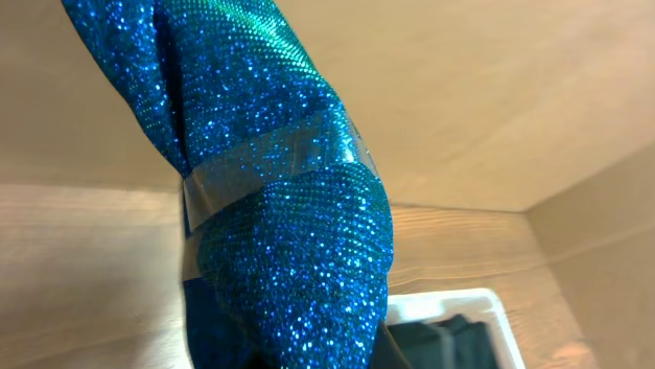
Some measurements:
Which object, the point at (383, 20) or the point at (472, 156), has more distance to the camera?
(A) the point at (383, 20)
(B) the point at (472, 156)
B
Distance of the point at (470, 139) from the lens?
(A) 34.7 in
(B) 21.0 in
B
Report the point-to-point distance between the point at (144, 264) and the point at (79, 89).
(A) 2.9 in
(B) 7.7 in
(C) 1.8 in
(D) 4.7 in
B
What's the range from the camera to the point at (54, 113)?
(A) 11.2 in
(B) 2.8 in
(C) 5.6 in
A
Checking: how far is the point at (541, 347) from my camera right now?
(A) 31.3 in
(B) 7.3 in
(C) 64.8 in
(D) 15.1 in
A
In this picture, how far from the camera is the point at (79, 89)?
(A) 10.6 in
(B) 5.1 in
A
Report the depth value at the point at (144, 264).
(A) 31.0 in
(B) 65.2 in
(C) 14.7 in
C
